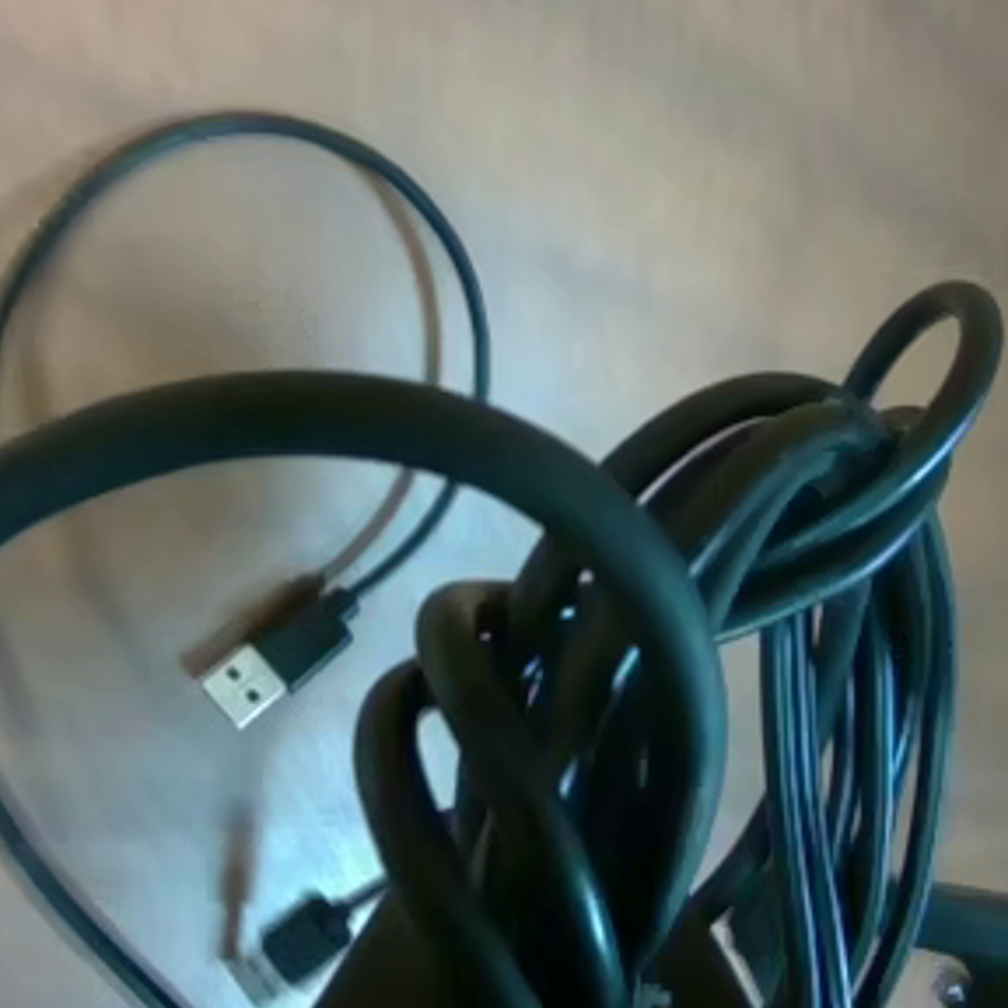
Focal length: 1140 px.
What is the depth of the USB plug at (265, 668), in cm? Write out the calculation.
Physical size: about 3.5 cm
Edge pixels: (219, 709), (348, 597)
Apparent size = sqrt((348 - 219)^2 + (709 - 597)^2) = 171 px
Depth = focal length * physical size / apparent size = 1140 * 3.5 / 171 = 23.3 cm
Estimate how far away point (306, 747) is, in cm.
24.7
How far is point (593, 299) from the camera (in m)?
0.269
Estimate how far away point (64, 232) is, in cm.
19.0
